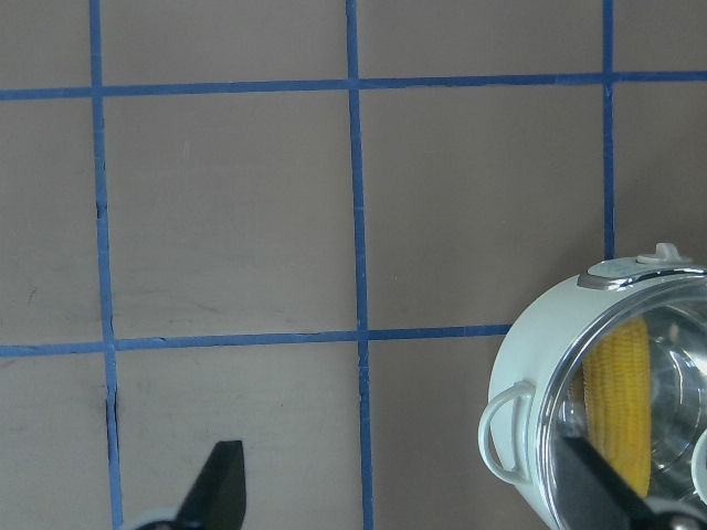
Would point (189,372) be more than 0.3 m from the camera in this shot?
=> yes
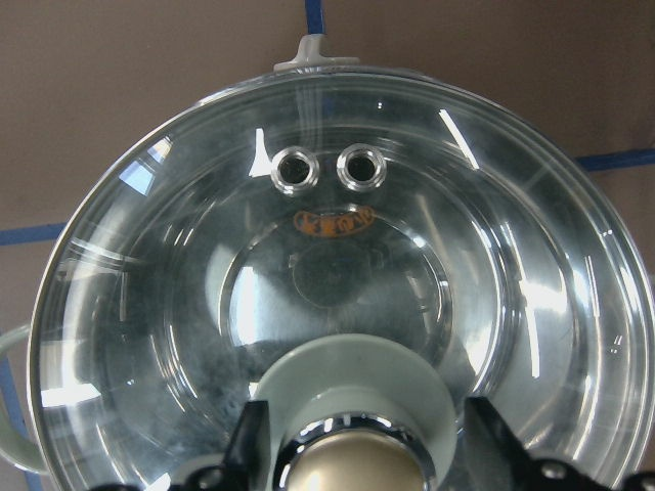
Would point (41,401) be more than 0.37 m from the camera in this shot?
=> no
